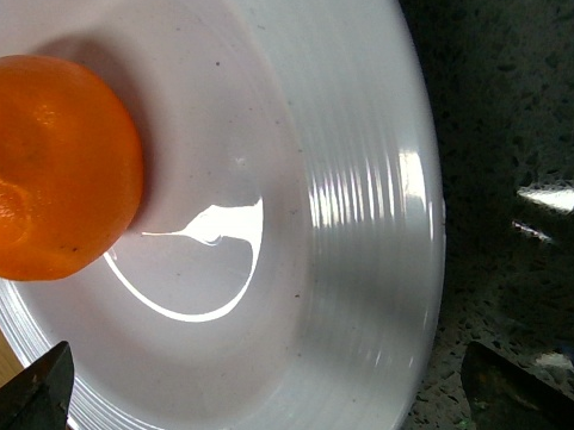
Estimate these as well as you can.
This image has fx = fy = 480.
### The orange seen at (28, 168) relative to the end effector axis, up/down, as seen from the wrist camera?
Estimate: 0.9 inches up.

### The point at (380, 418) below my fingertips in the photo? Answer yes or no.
Yes.

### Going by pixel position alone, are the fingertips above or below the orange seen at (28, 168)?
The fingertips appear below the orange seen at (28, 168) in the camera image.

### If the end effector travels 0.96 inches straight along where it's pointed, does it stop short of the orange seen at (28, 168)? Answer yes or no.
Yes.

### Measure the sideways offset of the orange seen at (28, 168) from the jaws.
Something like 2.4 inches to the left.

